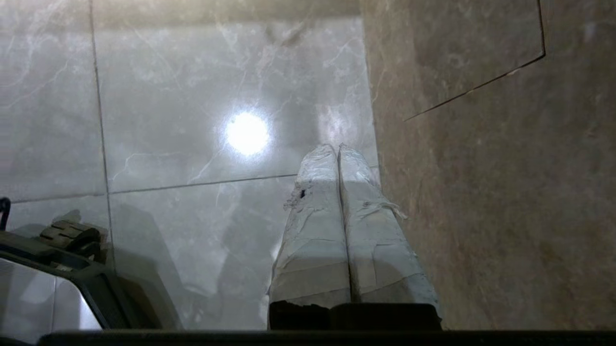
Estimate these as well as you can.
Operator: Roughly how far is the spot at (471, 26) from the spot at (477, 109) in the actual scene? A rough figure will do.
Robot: about 91 millimetres
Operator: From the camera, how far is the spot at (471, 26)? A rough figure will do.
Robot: about 338 millimetres
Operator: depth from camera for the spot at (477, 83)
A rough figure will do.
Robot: about 339 millimetres
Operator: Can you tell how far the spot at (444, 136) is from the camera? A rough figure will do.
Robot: about 415 millimetres
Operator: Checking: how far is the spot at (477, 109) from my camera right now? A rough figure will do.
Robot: about 344 millimetres
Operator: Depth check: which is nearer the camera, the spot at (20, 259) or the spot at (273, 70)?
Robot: the spot at (20, 259)
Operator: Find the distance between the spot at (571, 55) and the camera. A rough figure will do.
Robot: about 231 millimetres
